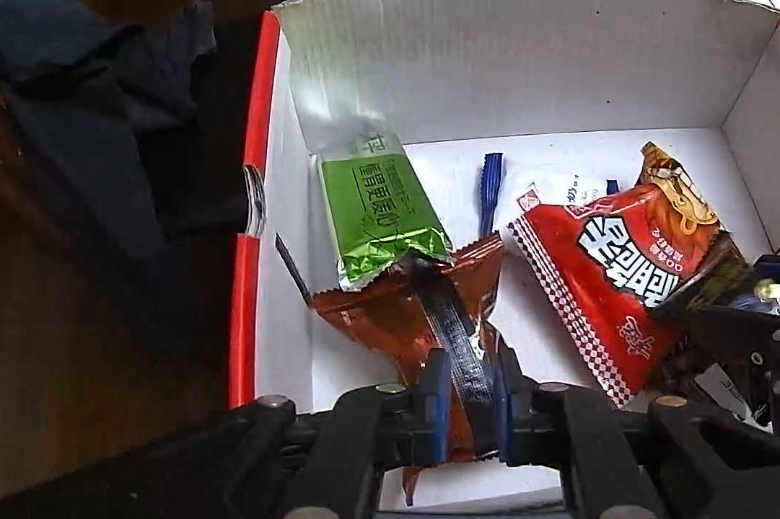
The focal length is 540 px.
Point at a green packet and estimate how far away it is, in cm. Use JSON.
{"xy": [382, 216], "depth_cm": 23.3}
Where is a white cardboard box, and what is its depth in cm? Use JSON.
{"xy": [542, 73], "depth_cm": 28.2}
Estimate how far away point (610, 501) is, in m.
0.064
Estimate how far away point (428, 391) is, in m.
0.108
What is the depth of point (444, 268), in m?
0.218
